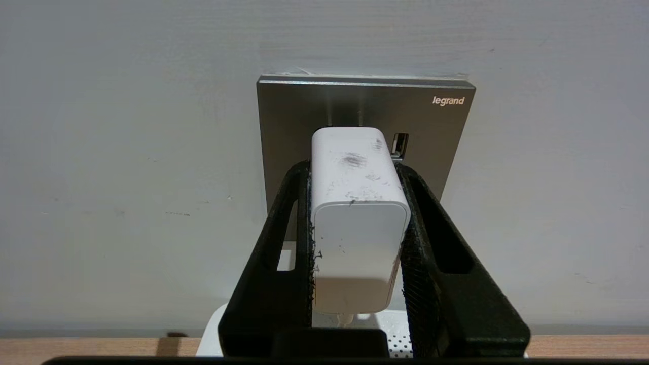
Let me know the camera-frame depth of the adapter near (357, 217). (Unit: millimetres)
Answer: Somewhere near 97 millimetres.
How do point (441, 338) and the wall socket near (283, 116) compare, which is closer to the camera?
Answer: The closer one is point (441, 338).
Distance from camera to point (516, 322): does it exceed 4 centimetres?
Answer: yes
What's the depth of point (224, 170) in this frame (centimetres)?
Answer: About 15.5 centimetres from the camera.
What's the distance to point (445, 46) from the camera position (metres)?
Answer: Looks like 0.124 metres.
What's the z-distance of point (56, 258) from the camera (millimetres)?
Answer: Somewhere near 188 millimetres.
